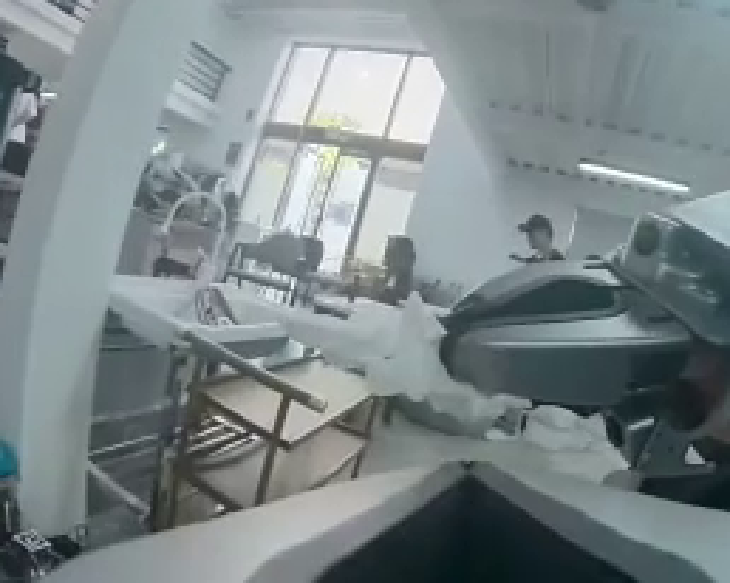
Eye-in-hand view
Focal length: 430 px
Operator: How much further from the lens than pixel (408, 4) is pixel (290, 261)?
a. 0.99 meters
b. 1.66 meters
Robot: a.
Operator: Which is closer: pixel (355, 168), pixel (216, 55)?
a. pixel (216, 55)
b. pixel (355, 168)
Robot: b.
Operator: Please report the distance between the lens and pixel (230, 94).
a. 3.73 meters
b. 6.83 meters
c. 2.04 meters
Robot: b.
